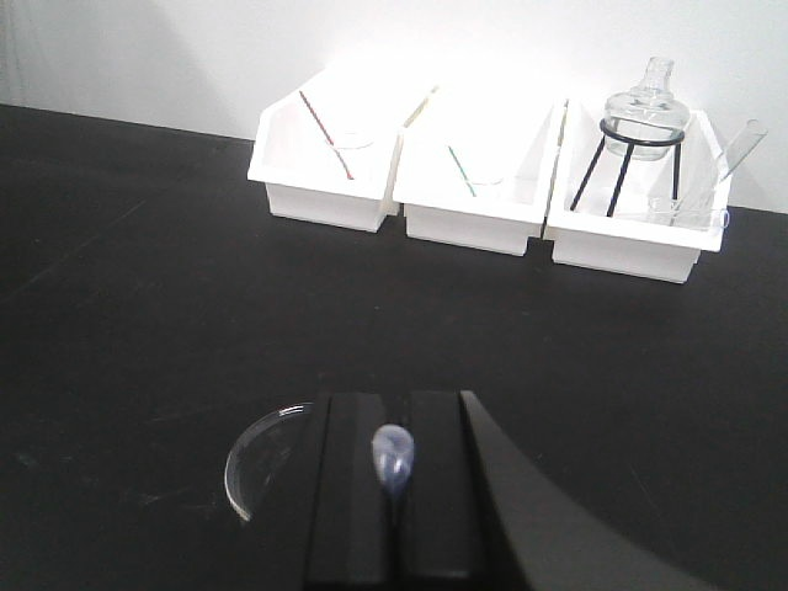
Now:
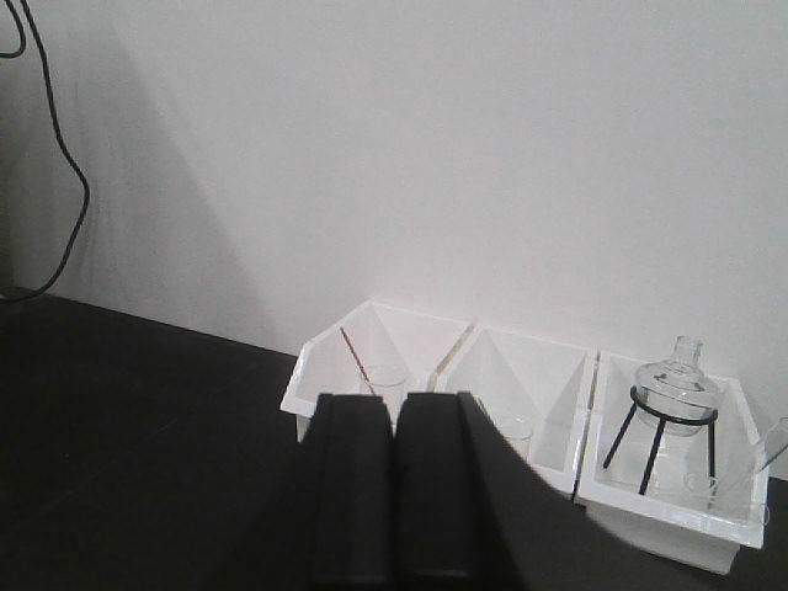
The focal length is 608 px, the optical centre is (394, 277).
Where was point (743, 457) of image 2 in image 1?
[705, 174]
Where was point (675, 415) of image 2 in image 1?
[643, 138]
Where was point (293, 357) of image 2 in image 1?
[252, 140]
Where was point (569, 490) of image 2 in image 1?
[539, 222]
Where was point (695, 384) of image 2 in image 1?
[664, 106]
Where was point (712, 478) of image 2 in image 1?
[674, 200]
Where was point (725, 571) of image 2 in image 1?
[684, 279]
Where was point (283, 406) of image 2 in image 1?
[251, 176]
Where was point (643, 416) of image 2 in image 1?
[612, 147]
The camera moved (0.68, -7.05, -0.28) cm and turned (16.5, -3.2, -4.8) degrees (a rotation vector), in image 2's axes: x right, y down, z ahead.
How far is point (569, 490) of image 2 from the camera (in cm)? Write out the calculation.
Same point in image 1: (539, 222)
Lens distortion: small
Without the rotation = (539, 222) rotated by (-16.5, 3.2, 4.8) degrees = (575, 414)
Parallax in y = 414 - 490 = -76 px
Pixels from centre = 414 - 277 = 137 px
Depth = (focal length * move down - pixels from centre * move ahead) / parallax = (608 * (-7.05) - 137 * (-0.28)) / (-76) = (-4286.4 - (-38.36)) / (-76) = -4248.04 / (-76) = 55.9 cm
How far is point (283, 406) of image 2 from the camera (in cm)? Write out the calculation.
Same point in image 1: (251, 176)
Lens distortion: small
Without the rotation = (251, 176) rotated by (-16.5, 3.2, 4.8) degrees = (289, 342)
Parallax in y = 342 - 406 = -64 px
Pixels from centre = 342 - 277 = 65 px
Depth = (focal length * move down - pixels from centre * move ahead) / parallax = (608 * (-7.05) - 65 * (-0.28)) / (-64) = (-4286.4 - (-18.2)) / (-64) = -4268.2 / (-64) = 66.7 cm
